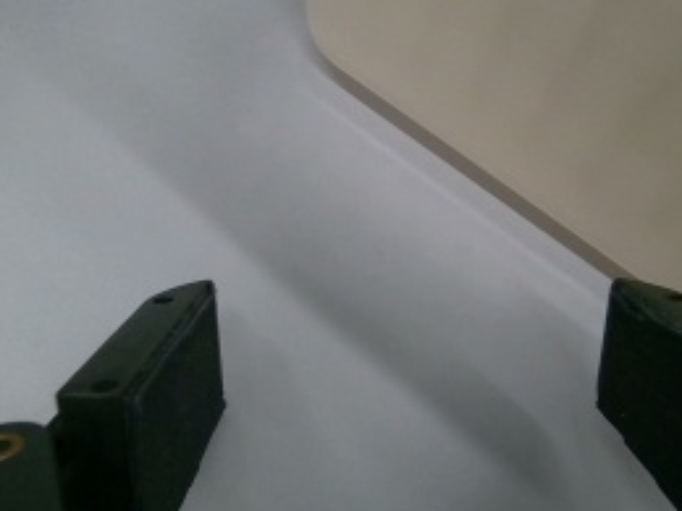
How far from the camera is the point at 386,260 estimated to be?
130mm

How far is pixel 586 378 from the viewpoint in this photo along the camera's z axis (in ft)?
0.40

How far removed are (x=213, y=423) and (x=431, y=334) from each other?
49 millimetres

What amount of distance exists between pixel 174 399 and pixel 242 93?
0.10m

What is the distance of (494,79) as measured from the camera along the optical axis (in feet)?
0.38

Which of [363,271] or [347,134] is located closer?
[363,271]

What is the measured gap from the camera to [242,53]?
6.19 inches

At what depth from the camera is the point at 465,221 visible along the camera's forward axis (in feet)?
0.46

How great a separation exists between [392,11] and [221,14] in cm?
6.2

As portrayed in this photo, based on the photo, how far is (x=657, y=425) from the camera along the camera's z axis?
0.08 meters

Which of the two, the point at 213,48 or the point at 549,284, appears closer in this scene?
the point at 549,284

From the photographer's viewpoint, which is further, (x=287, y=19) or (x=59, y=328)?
(x=287, y=19)

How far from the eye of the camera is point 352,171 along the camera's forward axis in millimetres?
142

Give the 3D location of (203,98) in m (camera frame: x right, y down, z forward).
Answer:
(-0.035, -0.040, 0.146)

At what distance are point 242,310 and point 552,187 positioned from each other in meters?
0.07

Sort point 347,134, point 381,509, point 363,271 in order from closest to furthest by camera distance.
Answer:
point 381,509
point 363,271
point 347,134

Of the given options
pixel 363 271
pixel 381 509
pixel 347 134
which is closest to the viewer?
pixel 381 509

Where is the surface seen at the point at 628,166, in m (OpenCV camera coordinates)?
(0.055, -0.017, 0.108)

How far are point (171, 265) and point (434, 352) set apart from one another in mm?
58

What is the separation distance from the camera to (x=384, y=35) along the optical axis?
0.426 feet

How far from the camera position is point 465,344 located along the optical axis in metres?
0.12

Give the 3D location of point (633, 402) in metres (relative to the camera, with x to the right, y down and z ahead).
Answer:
(0.044, 0.022, 0.083)
